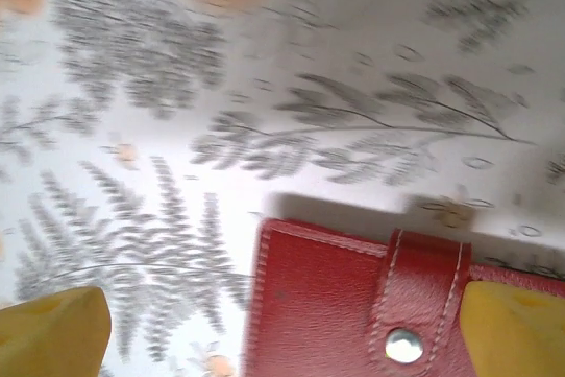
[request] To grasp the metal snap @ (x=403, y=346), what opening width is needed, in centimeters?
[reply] about 1.0 centimeters
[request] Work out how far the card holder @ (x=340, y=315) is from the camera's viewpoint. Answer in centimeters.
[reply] about 12.5 centimeters
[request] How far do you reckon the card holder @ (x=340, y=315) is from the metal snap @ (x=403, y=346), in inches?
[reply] about 0.8 inches
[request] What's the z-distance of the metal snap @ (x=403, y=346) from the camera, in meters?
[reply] about 0.114 meters
